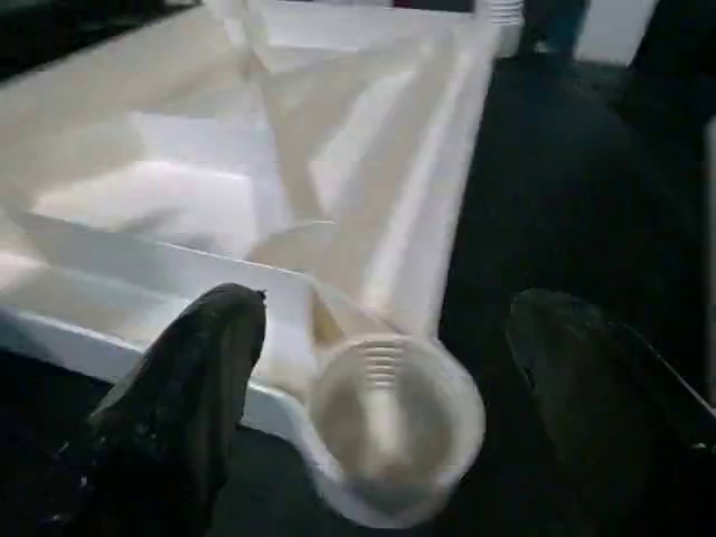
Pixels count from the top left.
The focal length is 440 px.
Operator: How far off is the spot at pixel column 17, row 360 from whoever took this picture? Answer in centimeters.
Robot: 18.7 centimeters
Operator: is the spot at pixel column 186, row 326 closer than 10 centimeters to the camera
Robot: yes
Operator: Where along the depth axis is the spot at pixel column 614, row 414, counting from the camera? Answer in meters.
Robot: 0.070 meters
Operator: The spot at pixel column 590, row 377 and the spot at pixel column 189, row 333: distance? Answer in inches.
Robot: 2.7 inches
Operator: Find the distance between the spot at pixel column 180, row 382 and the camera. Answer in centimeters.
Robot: 6.1 centimeters
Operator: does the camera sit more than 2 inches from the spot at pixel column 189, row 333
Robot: yes
